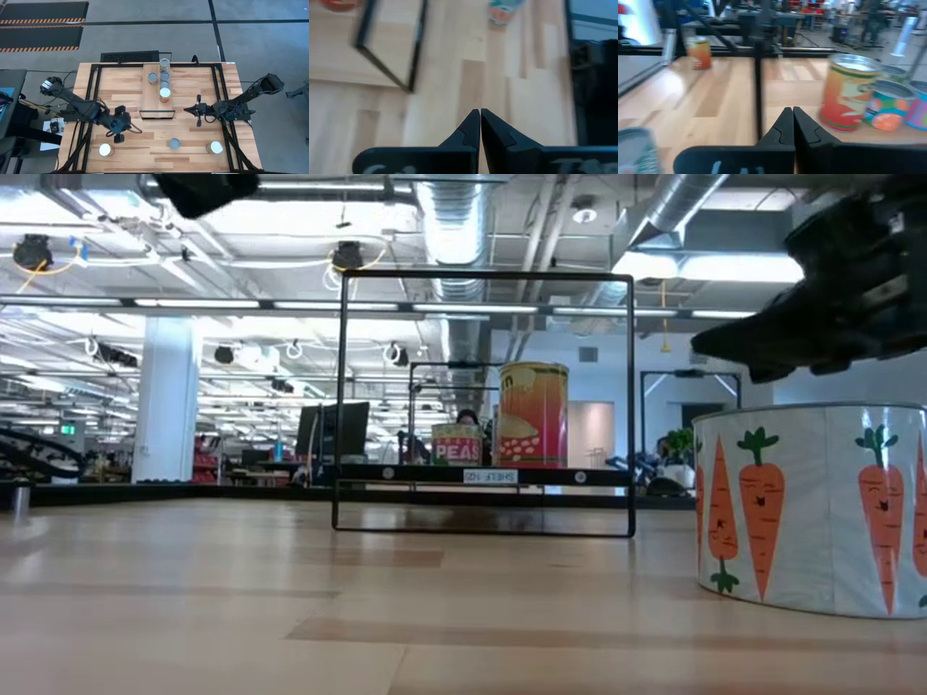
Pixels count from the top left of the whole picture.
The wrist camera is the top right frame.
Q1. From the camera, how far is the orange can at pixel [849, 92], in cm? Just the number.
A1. 20.3

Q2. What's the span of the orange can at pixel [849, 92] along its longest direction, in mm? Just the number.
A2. 114

